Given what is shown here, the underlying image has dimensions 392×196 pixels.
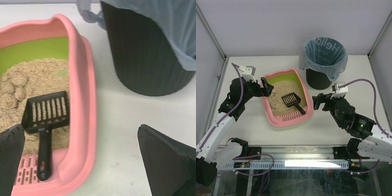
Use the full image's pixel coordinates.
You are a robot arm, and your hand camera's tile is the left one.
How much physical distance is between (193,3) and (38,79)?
0.38 m

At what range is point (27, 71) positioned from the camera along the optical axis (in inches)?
19.37

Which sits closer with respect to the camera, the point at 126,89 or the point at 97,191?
the point at 97,191

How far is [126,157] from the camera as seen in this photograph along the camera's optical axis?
1.217 ft

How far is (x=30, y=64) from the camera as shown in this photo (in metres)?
0.50

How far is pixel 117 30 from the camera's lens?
31.6 cm

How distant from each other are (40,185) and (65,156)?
0.178 feet

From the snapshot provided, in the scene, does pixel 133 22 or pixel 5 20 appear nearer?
pixel 133 22

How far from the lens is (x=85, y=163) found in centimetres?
28.6

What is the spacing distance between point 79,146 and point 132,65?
178 millimetres

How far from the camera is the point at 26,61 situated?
0.51 meters

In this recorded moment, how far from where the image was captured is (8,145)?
112 millimetres

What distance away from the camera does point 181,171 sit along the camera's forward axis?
0.286ft

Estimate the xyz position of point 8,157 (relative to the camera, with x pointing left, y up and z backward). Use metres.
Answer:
(0.054, -0.036, -0.111)

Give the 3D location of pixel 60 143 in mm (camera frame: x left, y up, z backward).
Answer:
(78, -94, -388)

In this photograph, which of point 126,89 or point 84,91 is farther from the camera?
point 126,89

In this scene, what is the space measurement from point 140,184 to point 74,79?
0.720 ft
